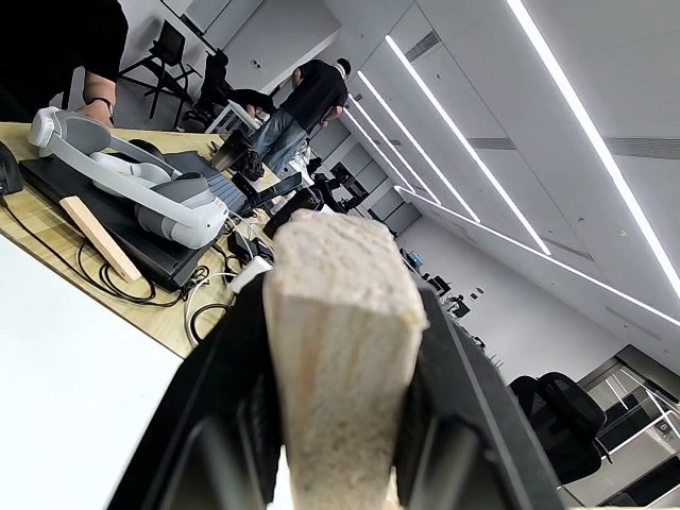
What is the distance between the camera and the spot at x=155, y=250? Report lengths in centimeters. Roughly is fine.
Approximately 50cm.

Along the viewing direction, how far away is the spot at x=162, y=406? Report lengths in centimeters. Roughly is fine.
I'd say 5cm.

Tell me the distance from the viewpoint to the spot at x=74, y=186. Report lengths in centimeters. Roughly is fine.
Estimated at 46cm.

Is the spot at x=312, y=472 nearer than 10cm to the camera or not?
Yep

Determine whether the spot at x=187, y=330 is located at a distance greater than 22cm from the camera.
Yep

